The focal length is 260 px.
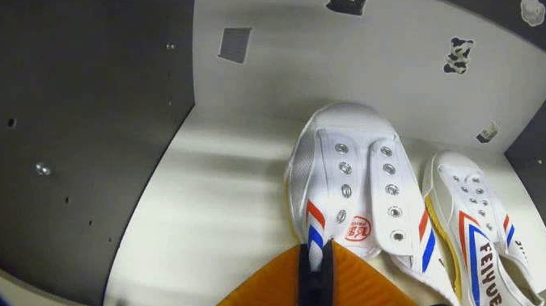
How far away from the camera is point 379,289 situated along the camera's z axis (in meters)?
0.080

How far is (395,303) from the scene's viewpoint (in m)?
0.071

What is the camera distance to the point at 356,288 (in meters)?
0.082

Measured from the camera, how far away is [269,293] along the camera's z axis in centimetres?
8.4

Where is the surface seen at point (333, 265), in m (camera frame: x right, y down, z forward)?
(0.024, 0.055, 0.099)

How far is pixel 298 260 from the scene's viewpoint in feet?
0.356

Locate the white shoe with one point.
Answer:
(352,190)

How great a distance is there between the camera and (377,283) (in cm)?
8.4

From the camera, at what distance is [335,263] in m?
0.101

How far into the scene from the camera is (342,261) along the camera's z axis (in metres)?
0.102

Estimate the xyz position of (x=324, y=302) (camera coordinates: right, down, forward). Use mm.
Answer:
(16, 62, 78)
